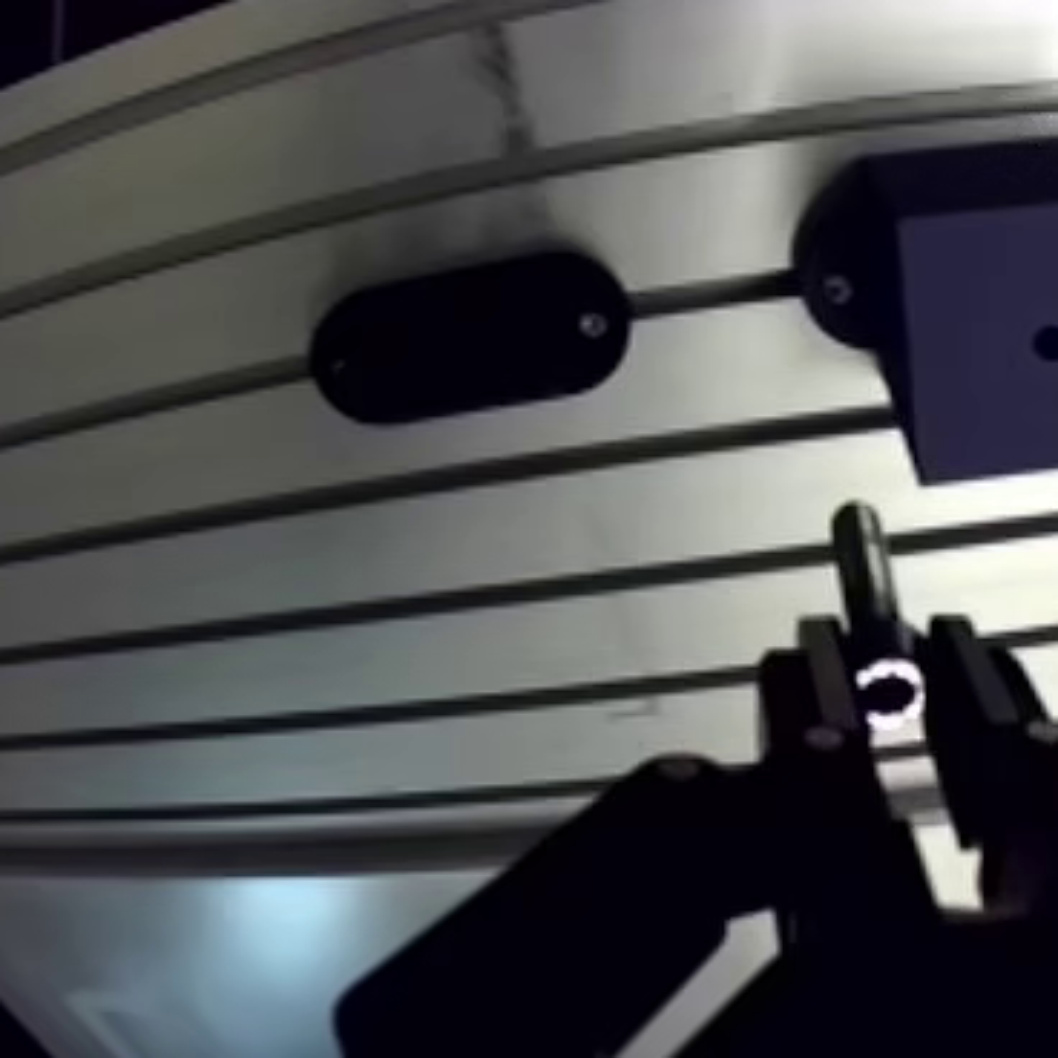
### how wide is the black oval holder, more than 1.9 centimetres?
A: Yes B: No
A

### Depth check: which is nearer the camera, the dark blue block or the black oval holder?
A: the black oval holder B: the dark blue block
B

